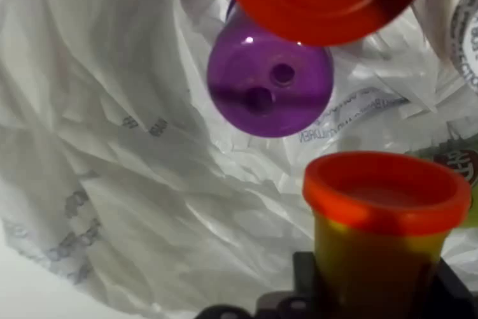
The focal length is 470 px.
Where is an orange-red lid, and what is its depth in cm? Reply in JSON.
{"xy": [389, 193], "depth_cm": 15.4}
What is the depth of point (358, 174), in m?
0.158
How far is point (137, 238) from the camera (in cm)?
19.9
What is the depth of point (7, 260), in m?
0.338
